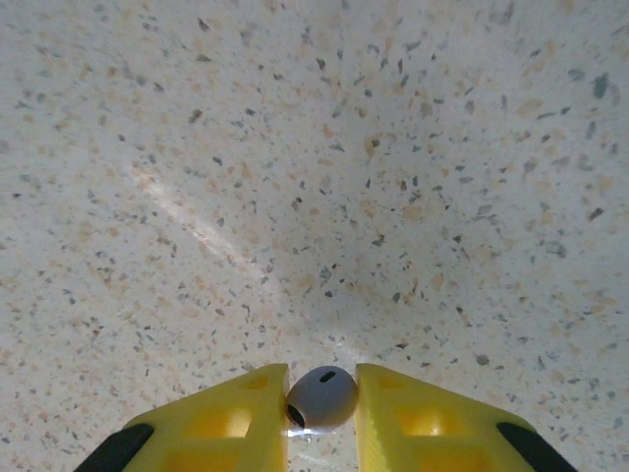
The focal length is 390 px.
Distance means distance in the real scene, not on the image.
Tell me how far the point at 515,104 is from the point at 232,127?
0.070 m

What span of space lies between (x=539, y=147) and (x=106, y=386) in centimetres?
15.4

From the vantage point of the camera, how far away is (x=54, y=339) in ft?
0.434

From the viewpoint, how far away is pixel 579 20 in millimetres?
83

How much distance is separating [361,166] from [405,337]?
0.051 m

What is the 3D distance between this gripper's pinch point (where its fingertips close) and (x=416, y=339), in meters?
0.033

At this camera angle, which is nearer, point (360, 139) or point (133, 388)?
point (360, 139)

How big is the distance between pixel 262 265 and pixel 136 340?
2.11 inches

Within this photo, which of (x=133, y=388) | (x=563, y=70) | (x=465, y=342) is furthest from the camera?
(x=133, y=388)

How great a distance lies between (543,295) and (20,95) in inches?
6.10

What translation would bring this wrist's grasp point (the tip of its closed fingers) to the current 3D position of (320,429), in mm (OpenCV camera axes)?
(0, 5, -13)

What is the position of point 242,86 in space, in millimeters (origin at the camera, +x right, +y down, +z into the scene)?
(-19, -39, 98)

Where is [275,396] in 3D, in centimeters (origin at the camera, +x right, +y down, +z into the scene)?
(-0.8, 3.0, 7.3)

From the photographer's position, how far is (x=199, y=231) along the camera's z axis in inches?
4.39

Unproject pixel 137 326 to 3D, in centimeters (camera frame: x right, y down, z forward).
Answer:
(-5.8, 2.8, 12.5)

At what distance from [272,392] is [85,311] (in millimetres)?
86

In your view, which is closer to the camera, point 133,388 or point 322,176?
point 322,176

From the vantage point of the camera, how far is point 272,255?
11.0cm

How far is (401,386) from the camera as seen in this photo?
0.076 meters

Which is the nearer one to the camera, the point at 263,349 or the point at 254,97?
the point at 254,97

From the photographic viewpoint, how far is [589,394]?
0.352 feet

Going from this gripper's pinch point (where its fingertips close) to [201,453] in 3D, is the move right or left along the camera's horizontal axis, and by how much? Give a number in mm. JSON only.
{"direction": "left", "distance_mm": 19}

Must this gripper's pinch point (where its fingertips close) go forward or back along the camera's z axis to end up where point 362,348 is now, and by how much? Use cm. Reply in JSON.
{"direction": "forward", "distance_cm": 2.1}

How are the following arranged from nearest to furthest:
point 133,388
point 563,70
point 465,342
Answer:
point 563,70 → point 465,342 → point 133,388

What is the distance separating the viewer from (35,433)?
148 millimetres

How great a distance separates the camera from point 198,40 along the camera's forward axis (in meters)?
0.096

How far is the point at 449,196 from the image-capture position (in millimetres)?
98
